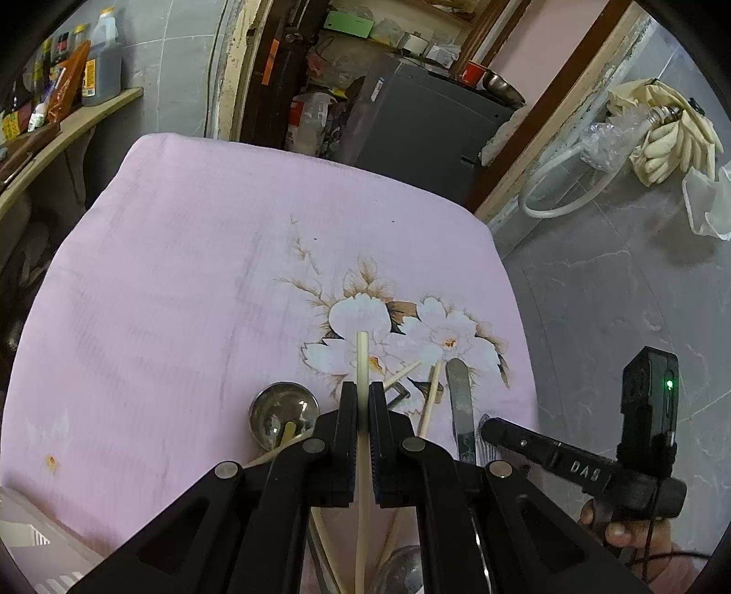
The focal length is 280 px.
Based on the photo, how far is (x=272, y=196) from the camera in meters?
0.246

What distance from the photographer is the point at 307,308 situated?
206 mm

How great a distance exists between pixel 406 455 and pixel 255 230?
213mm

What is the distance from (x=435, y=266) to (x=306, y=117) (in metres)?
1.327

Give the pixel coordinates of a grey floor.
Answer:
(617, 297)

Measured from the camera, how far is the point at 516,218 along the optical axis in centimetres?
64.4

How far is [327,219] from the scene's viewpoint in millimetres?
257

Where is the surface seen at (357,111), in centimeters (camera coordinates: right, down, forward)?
(-1.5, -87.8, 95.8)

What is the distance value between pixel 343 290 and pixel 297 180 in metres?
0.140

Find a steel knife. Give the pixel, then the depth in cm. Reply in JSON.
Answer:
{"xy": [460, 403], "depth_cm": 20.8}

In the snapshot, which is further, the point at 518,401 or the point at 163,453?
the point at 518,401

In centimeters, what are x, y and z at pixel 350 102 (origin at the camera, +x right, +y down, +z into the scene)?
(-5.6, -111.4, 113.5)

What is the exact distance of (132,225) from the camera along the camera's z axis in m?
0.174

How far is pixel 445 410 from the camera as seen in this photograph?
0.201 metres

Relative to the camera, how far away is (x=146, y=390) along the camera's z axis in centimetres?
13.4

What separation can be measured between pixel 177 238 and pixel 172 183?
0.078 meters

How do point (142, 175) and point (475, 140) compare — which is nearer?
point (142, 175)

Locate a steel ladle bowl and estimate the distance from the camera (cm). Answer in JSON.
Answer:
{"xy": [282, 414], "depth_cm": 14.8}

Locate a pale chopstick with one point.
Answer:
[362, 360]

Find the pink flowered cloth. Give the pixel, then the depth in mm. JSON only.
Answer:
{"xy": [183, 274], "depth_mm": 179}

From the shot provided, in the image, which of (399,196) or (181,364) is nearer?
(181,364)

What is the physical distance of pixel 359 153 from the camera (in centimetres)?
87.4
